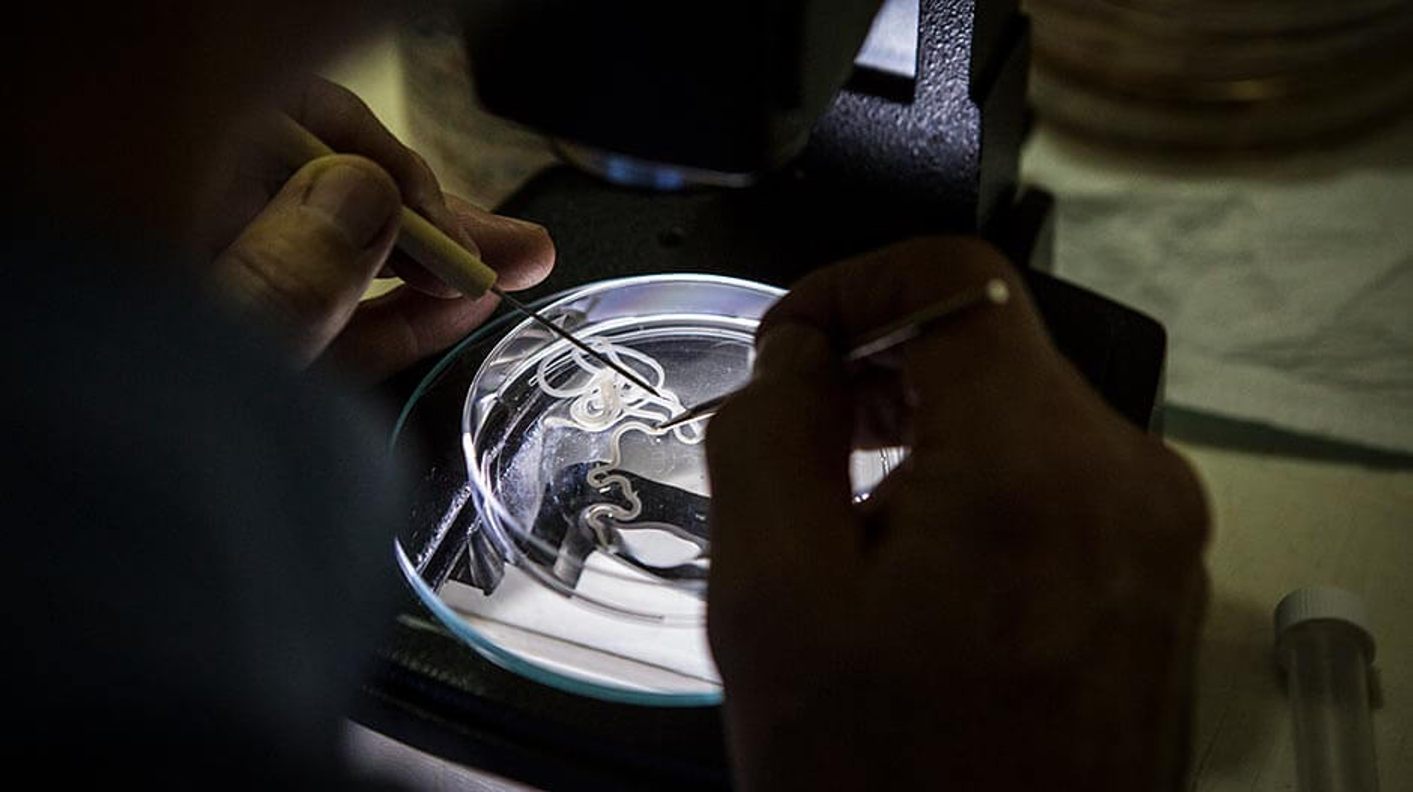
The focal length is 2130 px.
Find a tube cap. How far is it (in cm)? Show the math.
Location: (1325, 612)
Opposite edges: (1278, 604), (1368, 621)
Size in pixels = sqrt((1368 - 1278)^2 + (621 - 604)^2) = 92 px
True size ≈ 1.9 cm
Distance from the camera = focal length * true size / size in pixels = 2130 * 1.9 / 92 = 44.0 cm
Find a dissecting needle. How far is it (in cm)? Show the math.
Location: (436, 245)
Opposite edges: (274, 128), (659, 396)
Size in pixels = sqrt((659 - 274)^2 + (396 - 128)^2) = 469 px
True size ≈ 9.3 cm
Distance from the camera = focal length * true size / size in pixels = 2130 * 9.3 / 469 = 42.2 cm
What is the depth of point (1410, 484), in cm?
51.5
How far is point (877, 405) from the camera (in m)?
0.390
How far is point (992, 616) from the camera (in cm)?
33.5
